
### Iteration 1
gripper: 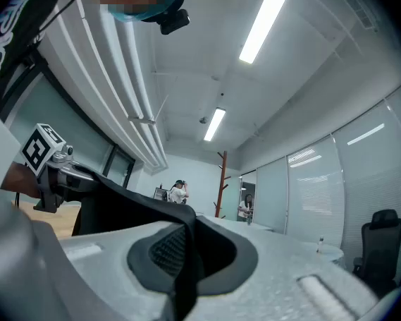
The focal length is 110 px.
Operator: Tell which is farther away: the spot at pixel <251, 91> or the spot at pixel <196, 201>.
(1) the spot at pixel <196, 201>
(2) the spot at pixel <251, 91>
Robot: 1
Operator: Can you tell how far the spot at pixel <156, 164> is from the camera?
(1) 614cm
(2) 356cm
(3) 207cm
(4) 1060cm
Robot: 2

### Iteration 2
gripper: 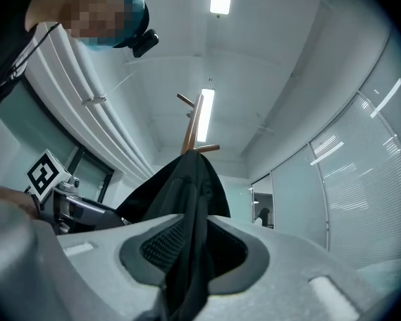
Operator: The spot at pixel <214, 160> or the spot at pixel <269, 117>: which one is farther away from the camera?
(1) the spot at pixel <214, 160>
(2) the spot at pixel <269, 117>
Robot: 1
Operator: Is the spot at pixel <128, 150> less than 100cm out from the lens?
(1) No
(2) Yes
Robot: 1
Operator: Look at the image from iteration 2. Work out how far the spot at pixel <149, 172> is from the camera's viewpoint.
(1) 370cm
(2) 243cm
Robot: 2
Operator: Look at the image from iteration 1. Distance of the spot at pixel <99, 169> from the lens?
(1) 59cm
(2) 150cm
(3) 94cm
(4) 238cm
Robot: 2
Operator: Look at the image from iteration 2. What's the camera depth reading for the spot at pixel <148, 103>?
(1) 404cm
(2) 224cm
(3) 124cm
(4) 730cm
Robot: 2
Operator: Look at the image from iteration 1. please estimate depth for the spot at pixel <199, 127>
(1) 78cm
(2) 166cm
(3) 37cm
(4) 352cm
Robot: 4
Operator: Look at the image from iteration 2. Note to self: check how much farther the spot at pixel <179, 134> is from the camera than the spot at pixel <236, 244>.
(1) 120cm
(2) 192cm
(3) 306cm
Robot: 3
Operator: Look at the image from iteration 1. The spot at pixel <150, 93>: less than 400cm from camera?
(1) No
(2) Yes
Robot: 2
